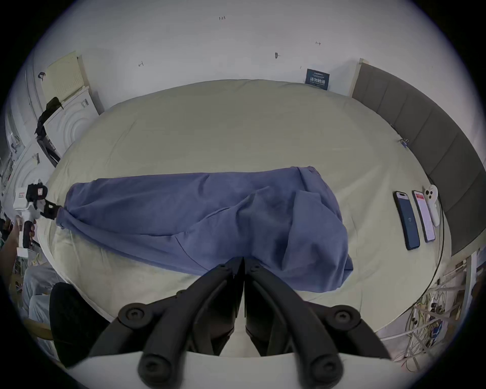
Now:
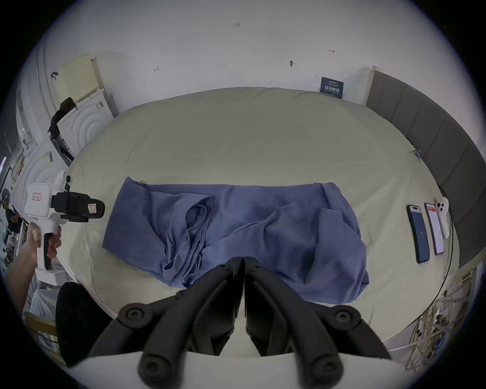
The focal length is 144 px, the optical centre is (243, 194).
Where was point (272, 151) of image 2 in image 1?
[251, 138]
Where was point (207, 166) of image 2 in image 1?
[185, 155]
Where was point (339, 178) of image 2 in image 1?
[320, 164]
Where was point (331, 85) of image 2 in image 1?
[317, 77]
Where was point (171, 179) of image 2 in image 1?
[150, 171]
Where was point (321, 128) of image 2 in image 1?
[303, 117]
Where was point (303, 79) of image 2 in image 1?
[288, 70]
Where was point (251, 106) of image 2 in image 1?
[233, 97]
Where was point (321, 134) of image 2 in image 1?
[302, 122]
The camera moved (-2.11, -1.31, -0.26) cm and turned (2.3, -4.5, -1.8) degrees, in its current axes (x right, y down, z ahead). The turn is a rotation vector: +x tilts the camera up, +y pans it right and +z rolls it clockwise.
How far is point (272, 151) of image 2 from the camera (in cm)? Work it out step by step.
In image 1: (251, 138)
Lens distortion: small
With the camera's turn undone = (251, 138) rotated by (-2.3, 4.5, 1.8) degrees = (264, 145)
Parallax in x = 264 - 272 = -8 px, too small to triangulate
Depth by eye ≈ 31.5 cm
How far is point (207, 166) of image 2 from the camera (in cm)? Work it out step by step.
In image 1: (185, 155)
Lens distortion: small
With the camera's turn undone = (185, 155) rotated by (-2.3, 4.5, 1.8) degrees = (199, 161)
Parallax in x = 199 - 207 = -8 px, too small to triangulate
Depth by eye ≈ 29.6 cm
